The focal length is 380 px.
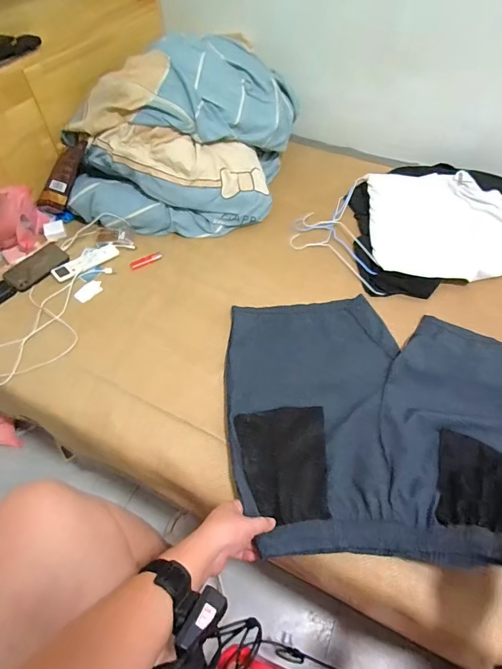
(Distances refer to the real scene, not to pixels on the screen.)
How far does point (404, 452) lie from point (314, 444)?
0.15 meters

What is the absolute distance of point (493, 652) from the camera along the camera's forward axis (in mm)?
518

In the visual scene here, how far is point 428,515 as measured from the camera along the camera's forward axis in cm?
58.7

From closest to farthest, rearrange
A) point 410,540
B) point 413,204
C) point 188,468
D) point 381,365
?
1. point 410,540
2. point 188,468
3. point 381,365
4. point 413,204

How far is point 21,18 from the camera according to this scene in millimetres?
901

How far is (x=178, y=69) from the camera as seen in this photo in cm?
92.4

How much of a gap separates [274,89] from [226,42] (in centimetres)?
17.2

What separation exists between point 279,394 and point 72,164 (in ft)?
2.64

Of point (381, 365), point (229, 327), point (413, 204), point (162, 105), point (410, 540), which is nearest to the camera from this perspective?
point (410, 540)

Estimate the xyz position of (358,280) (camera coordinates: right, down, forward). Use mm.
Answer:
(258, -129, 913)

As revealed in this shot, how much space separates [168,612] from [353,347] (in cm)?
56.7

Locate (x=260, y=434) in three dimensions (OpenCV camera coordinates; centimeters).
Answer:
(1.7, 18.4, 70.3)

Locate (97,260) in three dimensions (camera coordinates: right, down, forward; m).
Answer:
(-0.384, -0.187, 0.957)

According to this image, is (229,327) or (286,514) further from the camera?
(229,327)

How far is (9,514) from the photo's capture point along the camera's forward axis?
487 mm

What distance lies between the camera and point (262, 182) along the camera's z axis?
1.02 m

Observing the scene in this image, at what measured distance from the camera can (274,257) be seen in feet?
3.16

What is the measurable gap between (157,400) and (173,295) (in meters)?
0.26

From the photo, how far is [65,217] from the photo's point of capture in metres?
1.02

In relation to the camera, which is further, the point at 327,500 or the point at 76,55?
the point at 76,55

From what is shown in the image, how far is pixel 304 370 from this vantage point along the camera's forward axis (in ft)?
2.58

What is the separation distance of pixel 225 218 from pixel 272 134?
0.29 meters

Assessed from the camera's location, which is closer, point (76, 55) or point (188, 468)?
point (188, 468)
